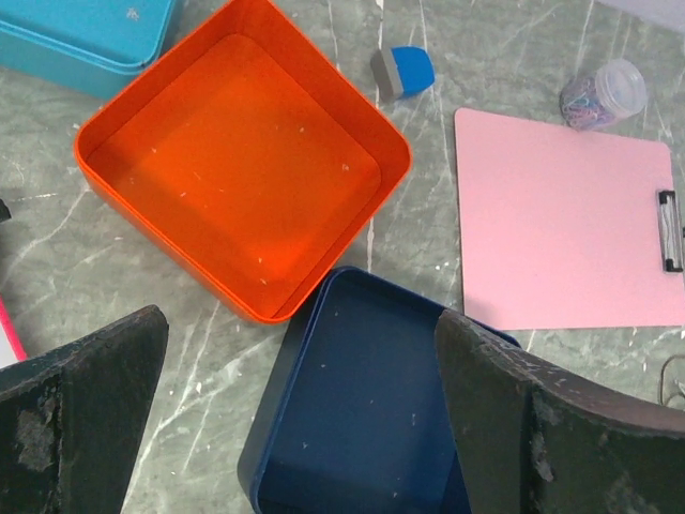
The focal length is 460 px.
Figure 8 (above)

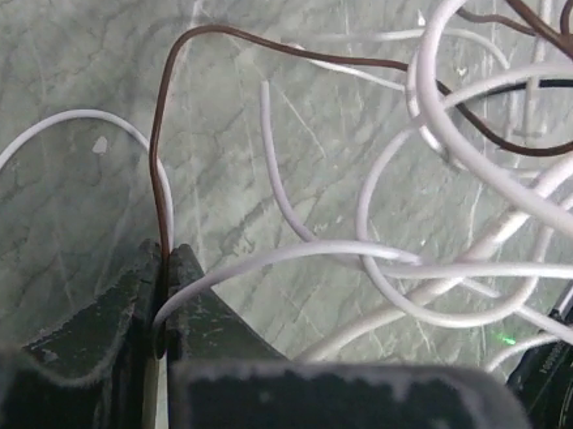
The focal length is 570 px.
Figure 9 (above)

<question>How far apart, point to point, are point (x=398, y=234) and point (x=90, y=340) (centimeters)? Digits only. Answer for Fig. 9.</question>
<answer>16.7</answer>
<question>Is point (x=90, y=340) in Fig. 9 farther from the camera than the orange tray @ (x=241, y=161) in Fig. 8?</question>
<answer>No</answer>
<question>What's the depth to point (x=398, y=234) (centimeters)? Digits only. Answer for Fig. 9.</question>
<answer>23.1</answer>
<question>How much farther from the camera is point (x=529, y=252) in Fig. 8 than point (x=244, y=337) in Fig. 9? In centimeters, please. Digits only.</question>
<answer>38.8</answer>
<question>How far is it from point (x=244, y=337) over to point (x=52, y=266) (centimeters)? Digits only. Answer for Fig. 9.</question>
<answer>6.7</answer>
